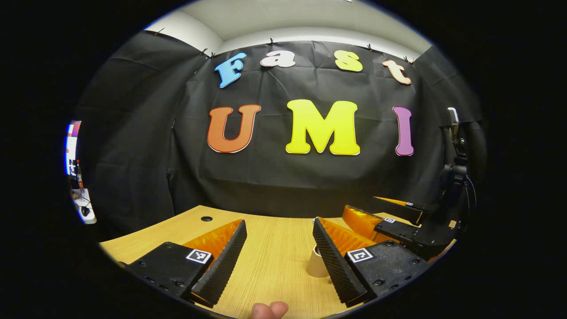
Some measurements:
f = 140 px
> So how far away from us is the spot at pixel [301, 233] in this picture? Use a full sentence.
The distance between the lens and the spot at pixel [301, 233] is 43.7 centimetres.
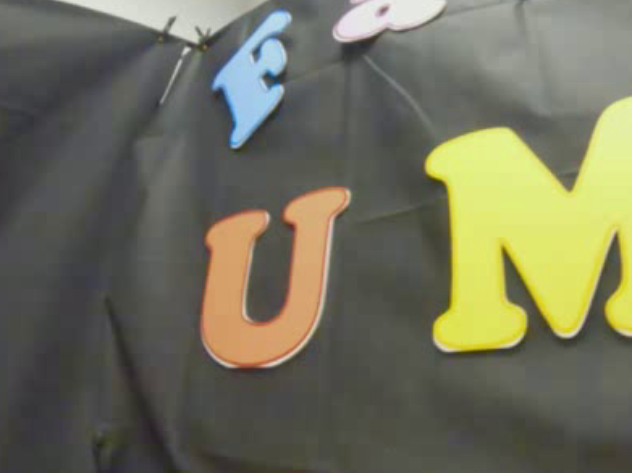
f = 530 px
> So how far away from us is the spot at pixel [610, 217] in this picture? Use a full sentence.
The distance between the lens and the spot at pixel [610, 217] is 50.7 centimetres.
